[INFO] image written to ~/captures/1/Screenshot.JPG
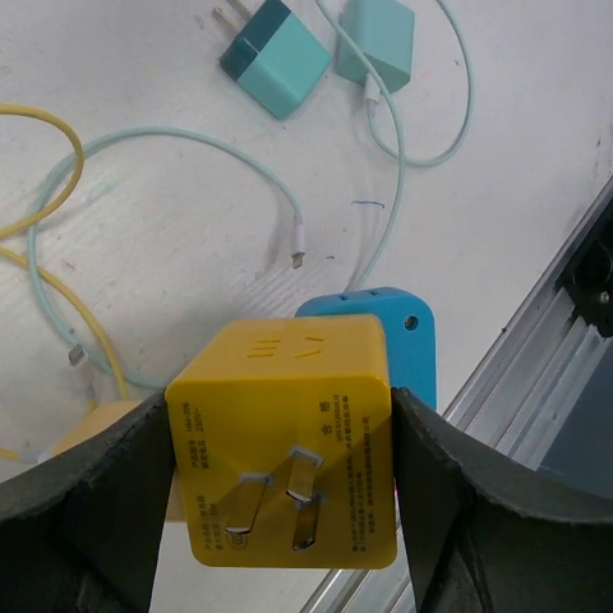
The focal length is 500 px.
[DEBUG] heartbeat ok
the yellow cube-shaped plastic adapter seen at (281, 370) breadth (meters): 0.06
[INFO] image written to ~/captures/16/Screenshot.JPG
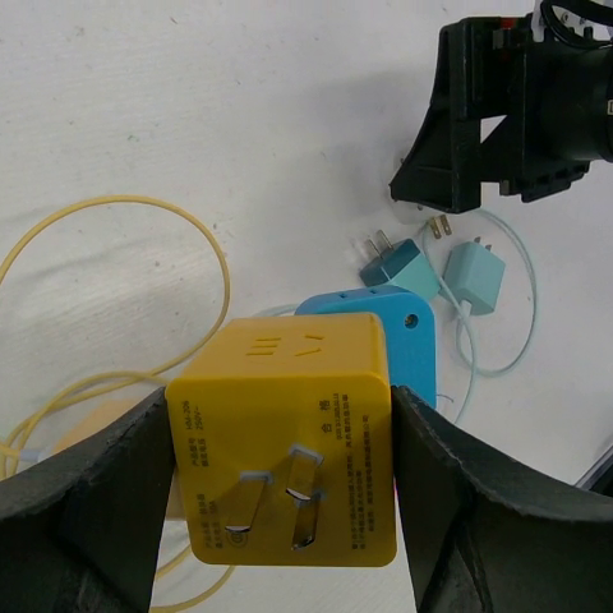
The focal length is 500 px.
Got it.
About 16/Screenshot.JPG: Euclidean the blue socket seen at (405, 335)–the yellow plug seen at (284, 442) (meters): 0.08
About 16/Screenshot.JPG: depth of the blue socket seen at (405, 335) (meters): 0.19
